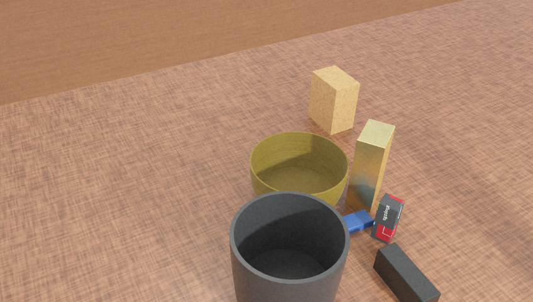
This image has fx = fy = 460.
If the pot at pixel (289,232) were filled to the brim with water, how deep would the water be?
Approx. 8.4 centimeters

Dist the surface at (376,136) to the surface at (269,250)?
Approx. 17.9 centimeters

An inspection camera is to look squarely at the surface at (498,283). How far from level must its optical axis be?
Approx. 90°

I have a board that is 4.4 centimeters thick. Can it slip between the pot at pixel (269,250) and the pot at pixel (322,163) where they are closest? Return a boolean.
False

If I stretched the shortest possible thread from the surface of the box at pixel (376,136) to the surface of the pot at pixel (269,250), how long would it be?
Approx. 9.6 centimeters

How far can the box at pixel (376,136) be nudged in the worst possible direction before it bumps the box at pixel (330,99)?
Approx. 10.5 centimeters

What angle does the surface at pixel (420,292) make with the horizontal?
Approx. 1°

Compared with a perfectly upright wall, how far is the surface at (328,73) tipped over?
Approx. 90°

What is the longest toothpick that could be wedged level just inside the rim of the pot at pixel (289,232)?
Approx. 10.5 centimeters

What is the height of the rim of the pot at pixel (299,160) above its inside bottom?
Approx. 5.3 centimeters

